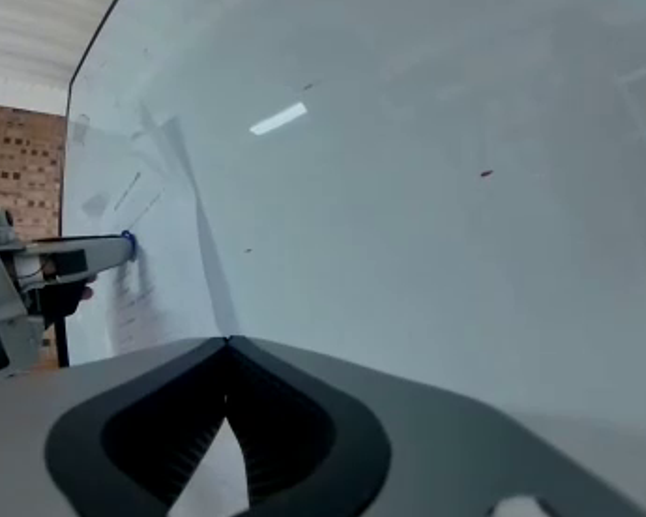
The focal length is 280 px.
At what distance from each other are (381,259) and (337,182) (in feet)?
0.131

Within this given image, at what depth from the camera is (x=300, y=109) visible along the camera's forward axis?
0.139 meters

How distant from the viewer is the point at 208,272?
0.180m

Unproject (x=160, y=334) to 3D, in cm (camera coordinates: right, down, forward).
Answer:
(-13.3, 7.0, 21.5)

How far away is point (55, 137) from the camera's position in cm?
113.1

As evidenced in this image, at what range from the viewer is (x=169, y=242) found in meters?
0.203

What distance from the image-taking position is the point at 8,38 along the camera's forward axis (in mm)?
679

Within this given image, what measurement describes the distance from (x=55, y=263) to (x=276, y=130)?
22.0 centimetres

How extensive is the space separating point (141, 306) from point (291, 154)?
7.93 inches

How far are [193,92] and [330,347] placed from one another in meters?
0.204

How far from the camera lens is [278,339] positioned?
0.507 ft

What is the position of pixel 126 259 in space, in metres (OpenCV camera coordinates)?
(-0.189, 0.008, 0.235)

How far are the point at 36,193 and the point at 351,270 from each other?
1900 mm

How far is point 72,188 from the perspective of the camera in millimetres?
365

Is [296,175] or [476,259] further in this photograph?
[296,175]

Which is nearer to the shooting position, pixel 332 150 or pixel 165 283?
pixel 332 150

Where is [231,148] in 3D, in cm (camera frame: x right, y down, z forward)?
(-5.6, -7.0, 16.5)

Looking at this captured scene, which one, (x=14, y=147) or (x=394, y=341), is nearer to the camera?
(x=394, y=341)

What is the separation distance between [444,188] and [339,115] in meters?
0.059

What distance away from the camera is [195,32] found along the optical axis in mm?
178

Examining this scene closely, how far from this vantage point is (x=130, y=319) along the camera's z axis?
0.243 meters

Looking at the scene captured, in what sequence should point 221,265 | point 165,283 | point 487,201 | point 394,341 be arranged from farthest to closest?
point 165,283 → point 221,265 → point 394,341 → point 487,201

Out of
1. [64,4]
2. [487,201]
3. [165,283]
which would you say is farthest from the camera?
[64,4]
